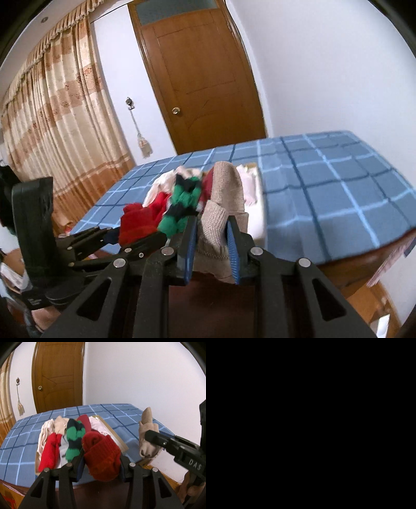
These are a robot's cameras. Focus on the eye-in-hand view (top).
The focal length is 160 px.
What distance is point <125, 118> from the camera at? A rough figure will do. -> Depth: 1.3m.
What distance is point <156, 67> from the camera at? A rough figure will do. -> Depth: 1.1m.
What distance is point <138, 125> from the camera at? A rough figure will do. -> Depth: 1.3m.
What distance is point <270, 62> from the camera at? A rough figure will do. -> Depth: 0.9m.
